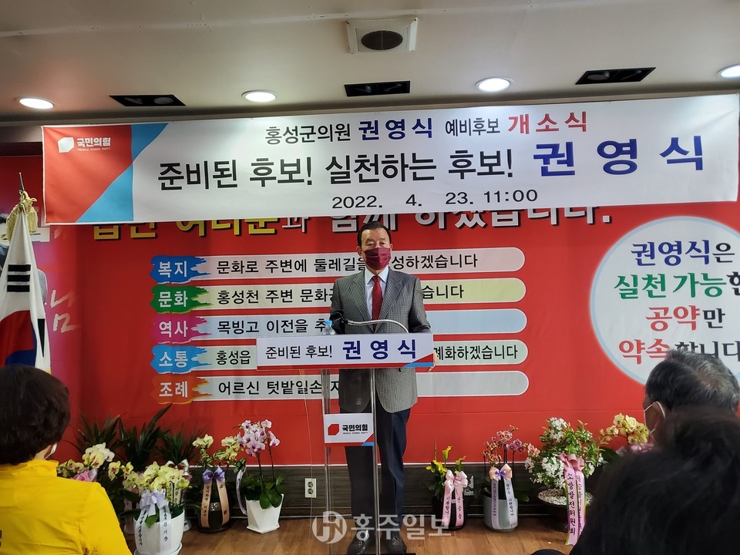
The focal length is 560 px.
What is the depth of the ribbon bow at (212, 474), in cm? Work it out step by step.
Edge pixels: (202, 475), (225, 475)
Physical size ~ 13.2 cm
Size in pixels = 225 - 202 = 23 px
Depth = focal length * physical size / size in pixels = 560 * 13.2 / 23 = 321.4 cm
